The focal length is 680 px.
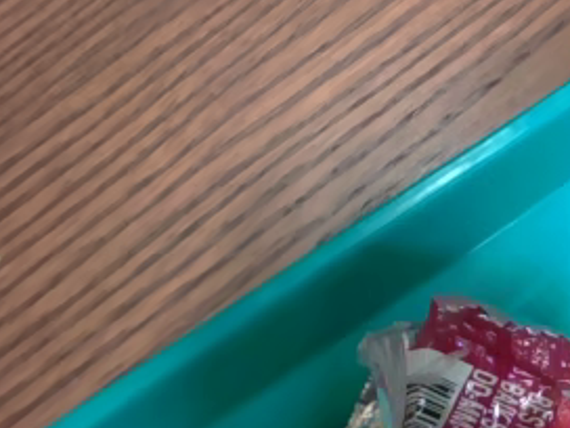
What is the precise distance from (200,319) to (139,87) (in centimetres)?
5.1

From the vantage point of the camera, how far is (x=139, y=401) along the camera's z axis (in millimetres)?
120

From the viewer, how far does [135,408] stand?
121 millimetres

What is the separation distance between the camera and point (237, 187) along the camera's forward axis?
0.142m

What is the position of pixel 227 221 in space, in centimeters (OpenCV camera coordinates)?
(-1.1, 0.2, 14.1)

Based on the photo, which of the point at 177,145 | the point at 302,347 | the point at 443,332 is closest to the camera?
the point at 443,332

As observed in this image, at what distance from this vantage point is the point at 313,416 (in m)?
0.127

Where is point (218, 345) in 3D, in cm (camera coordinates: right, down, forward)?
(-1.1, 2.2, 11.7)

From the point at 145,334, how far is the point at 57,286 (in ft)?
0.070

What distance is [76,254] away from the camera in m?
0.146

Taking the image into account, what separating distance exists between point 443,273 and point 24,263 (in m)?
0.085

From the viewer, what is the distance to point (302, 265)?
11.6cm

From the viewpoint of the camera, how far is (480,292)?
124mm

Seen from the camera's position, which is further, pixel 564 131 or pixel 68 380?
pixel 68 380

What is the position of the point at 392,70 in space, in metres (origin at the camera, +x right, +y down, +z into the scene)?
(0.022, -0.029, 0.139)

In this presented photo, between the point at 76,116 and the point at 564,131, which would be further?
the point at 76,116

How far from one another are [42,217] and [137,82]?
0.034 m

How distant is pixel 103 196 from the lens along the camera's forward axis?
14.7cm

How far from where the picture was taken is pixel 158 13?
152 mm

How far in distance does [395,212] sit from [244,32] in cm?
5.7

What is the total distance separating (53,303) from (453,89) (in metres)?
0.091

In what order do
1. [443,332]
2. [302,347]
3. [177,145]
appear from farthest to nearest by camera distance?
[177,145]
[302,347]
[443,332]

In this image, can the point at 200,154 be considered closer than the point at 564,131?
No
